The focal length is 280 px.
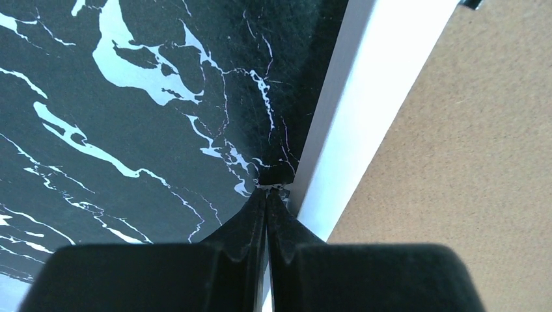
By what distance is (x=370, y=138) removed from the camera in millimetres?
92

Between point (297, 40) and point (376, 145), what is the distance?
44mm

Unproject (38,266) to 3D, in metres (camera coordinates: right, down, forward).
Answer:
(-0.187, 0.087, 0.224)

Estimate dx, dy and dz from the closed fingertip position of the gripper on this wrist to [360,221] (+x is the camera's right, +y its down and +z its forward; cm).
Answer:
(5.4, 1.9, 1.2)

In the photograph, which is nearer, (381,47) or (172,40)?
(381,47)

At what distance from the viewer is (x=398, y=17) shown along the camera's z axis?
0.070 metres

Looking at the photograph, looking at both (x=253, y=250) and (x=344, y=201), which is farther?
(x=344, y=201)

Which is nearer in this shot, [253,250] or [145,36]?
[253,250]

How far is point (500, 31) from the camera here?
0.087 meters

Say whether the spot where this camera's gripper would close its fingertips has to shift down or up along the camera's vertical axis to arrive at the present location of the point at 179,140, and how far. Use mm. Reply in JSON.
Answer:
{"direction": "up", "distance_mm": 26}

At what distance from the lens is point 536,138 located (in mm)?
116

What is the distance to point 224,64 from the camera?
100mm

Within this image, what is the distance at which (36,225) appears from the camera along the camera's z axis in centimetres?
18.1

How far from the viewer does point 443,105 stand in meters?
0.108

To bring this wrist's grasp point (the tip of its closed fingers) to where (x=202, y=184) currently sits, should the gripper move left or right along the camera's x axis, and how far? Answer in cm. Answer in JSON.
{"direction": "left", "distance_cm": 3.3}

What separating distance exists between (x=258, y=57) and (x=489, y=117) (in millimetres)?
94

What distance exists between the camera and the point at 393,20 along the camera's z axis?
7.0 cm

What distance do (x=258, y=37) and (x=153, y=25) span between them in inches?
1.34

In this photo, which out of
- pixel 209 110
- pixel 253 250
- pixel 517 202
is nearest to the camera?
pixel 253 250

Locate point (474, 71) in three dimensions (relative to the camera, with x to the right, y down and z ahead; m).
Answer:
(0.071, -0.030, 0.097)

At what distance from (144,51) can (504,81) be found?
5.03 inches

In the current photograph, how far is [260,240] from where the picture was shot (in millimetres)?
80

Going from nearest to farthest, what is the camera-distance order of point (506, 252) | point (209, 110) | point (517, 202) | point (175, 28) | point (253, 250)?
point (253, 250)
point (175, 28)
point (209, 110)
point (517, 202)
point (506, 252)

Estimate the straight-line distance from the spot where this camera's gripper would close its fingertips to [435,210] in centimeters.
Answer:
9.2

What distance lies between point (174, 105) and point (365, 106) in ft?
0.239

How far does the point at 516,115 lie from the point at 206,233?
167 millimetres

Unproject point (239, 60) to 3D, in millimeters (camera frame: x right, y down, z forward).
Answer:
(-11, -34, 99)
